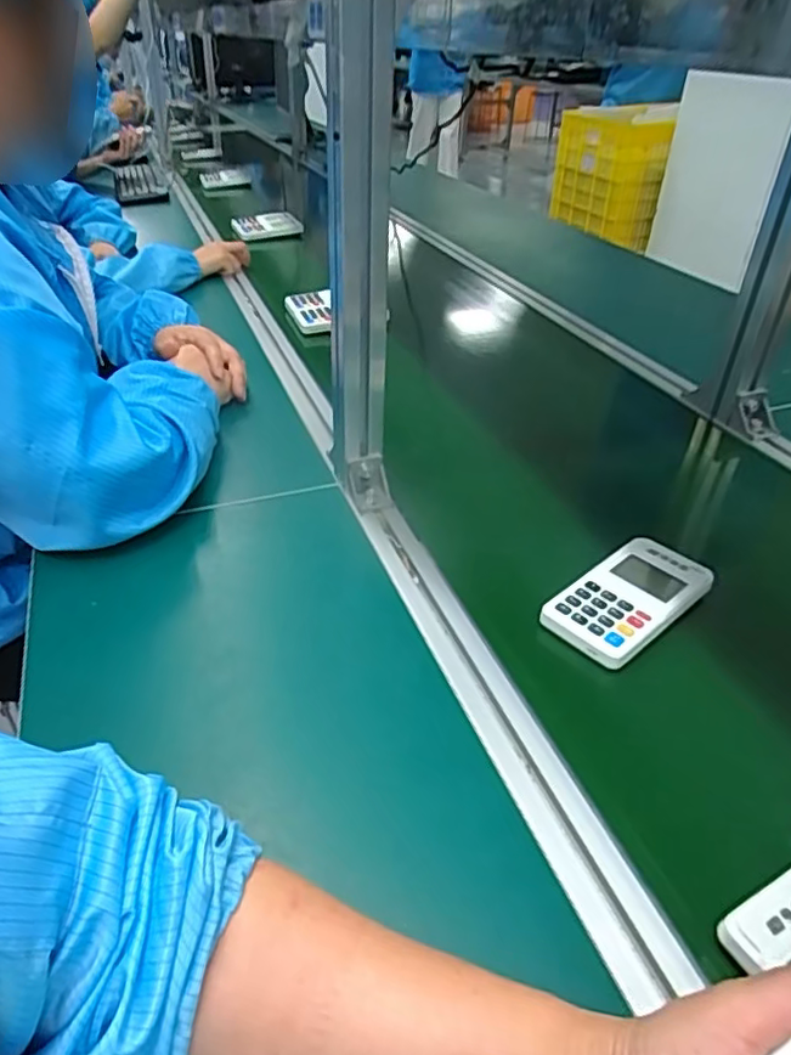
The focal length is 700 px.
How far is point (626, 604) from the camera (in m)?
0.544
